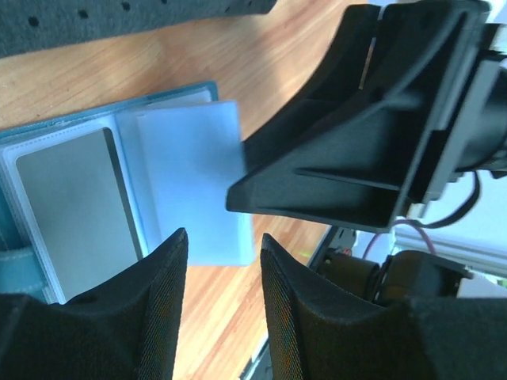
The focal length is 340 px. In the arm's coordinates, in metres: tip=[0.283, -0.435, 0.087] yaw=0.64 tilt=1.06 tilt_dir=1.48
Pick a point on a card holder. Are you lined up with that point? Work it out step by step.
Card holder: at (13, 275)
Where the gripper would land if lowered straight down: (135, 213)
Gap right in the image: about -0.063 m
Gap up in the image: about -0.016 m
Image right, in the arm's axes = (cos(yaw), sin(yaw)) = (cos(0.64), sin(0.64)) = (0.802, 0.597)
Image up, in the arm's axes = (-sin(yaw), cos(yaw)) = (-0.597, 0.802)
Move = gap right * image right + gap up * image up = -0.063 * (0.802, 0.597) + (-0.016) * (-0.597, 0.802) = (-0.041, -0.050) m
Goal = tip + move = (0.283, -0.435) + (-0.041, -0.050) = (0.242, -0.485) m
Length of the move = sqrt((-0.041)^2 + (-0.050)^2) = 0.065 m
Lined up (within 0.02 m)? 0.065 >= 0.02, so no
